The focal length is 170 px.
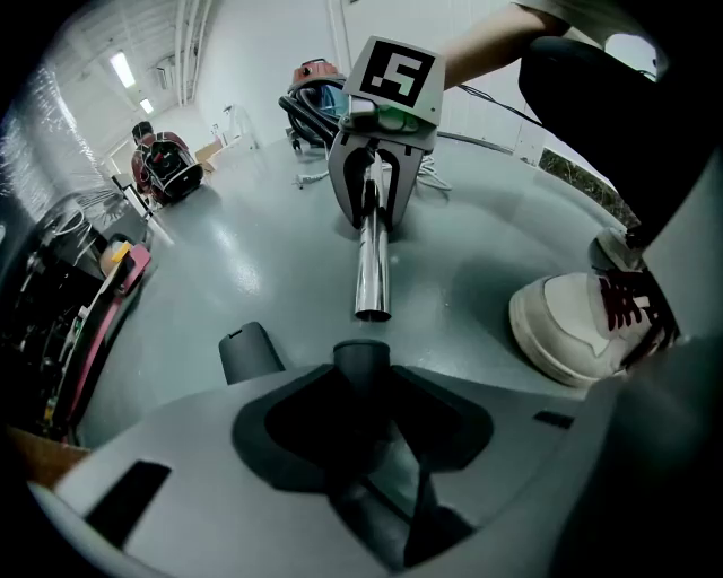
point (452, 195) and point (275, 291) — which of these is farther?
point (452, 195)

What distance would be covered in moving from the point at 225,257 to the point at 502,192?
0.571 m

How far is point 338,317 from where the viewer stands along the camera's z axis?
16.3cm

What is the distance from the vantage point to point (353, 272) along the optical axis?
0.637 ft

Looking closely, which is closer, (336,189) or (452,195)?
(336,189)

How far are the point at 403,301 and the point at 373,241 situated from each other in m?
0.070

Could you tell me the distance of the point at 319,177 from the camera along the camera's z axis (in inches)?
15.21

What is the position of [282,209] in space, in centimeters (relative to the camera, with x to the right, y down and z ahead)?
(-16.0, -15.5, 31.2)

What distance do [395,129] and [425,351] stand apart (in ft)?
0.715

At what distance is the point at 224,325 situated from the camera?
16.9 centimetres

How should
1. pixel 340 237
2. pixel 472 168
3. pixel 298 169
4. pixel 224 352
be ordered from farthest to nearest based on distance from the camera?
pixel 298 169, pixel 472 168, pixel 340 237, pixel 224 352

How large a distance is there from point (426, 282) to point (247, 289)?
21.8cm

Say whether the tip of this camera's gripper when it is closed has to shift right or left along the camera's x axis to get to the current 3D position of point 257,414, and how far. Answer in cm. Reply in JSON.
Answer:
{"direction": "left", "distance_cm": 4.0}

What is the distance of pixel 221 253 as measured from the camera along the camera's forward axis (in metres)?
0.255

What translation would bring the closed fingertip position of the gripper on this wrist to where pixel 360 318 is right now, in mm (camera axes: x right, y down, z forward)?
(-9, -21, 50)

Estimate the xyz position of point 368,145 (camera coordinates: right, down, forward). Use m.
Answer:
(0.008, -0.156, 0.158)

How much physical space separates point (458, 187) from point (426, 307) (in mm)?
301

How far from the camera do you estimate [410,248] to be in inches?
8.14

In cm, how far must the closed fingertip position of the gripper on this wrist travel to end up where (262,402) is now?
7.7

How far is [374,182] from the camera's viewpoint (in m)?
0.220

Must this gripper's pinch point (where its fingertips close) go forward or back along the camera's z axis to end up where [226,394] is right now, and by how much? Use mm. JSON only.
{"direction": "back", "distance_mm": 66}

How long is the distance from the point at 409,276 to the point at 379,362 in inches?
4.30

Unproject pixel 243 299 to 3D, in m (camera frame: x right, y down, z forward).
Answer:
(-0.148, 0.018, 0.188)

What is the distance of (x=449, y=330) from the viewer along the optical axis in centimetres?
14.3

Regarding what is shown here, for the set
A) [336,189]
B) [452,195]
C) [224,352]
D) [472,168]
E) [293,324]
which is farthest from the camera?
[472,168]

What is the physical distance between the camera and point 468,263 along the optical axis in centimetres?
18.5

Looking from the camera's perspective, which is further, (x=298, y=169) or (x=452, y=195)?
(x=298, y=169)
